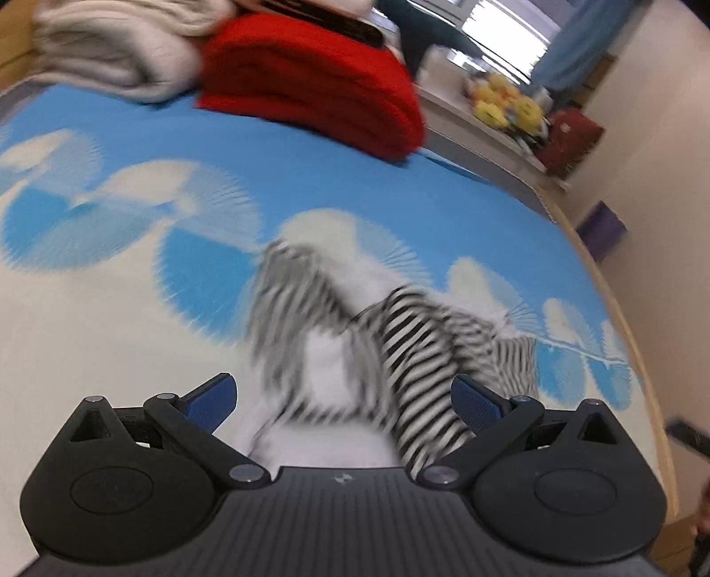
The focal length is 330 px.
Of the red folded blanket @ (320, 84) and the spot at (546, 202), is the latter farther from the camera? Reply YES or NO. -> YES.
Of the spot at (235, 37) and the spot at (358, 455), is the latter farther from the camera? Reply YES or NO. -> NO.
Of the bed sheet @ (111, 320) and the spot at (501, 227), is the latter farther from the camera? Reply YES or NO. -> YES.
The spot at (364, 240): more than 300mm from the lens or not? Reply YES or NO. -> YES.
